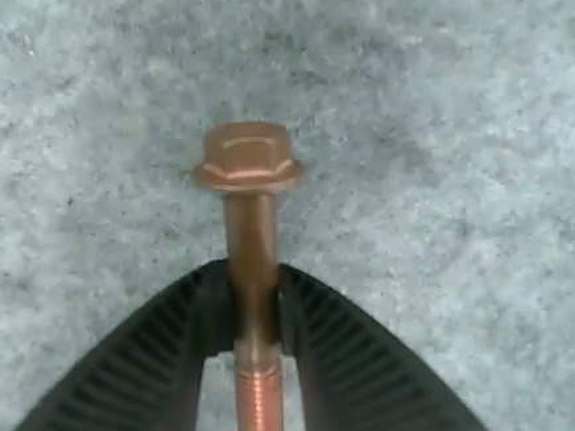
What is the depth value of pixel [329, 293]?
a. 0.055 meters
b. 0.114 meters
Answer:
b
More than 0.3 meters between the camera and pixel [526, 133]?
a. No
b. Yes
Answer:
a
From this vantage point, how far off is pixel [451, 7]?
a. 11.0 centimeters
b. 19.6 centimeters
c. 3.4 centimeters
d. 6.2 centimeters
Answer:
a
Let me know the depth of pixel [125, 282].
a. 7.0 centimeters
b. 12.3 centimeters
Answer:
b
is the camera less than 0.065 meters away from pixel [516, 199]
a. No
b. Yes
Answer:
a
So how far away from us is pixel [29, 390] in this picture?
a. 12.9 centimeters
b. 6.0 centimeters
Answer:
a
